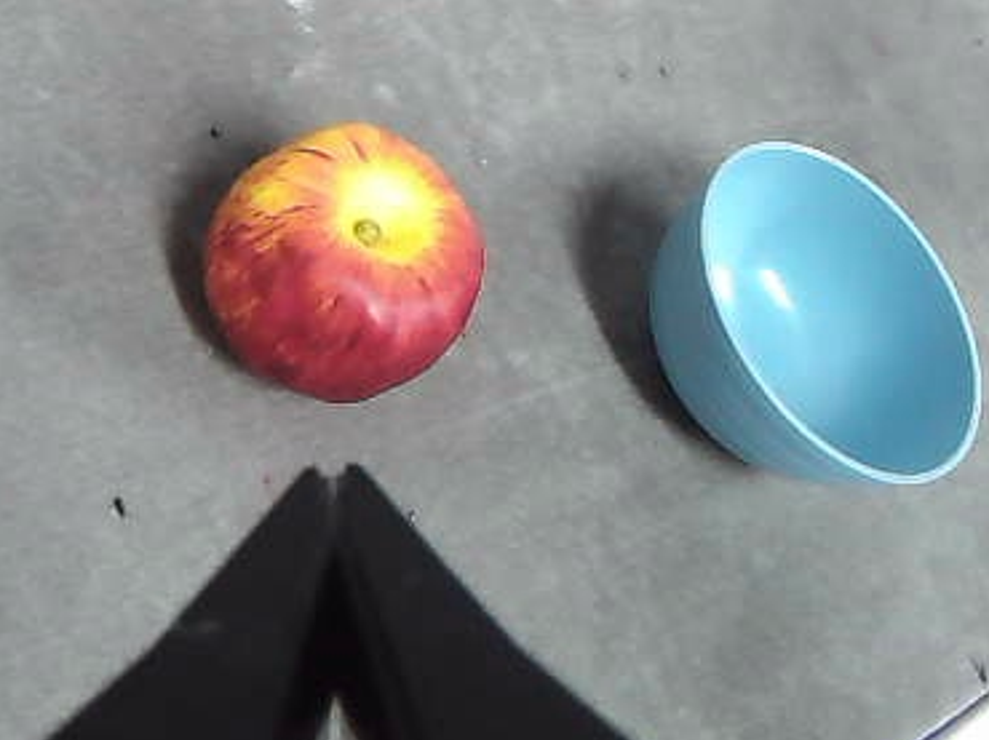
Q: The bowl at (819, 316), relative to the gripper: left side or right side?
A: right
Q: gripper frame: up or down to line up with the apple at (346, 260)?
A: down
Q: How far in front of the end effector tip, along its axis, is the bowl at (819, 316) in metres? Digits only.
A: 0.314
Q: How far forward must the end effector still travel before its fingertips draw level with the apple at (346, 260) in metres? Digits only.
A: 0.179
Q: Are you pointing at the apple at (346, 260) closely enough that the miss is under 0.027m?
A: No.
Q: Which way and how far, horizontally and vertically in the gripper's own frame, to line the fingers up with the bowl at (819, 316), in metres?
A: right 0.183 / down 0.130
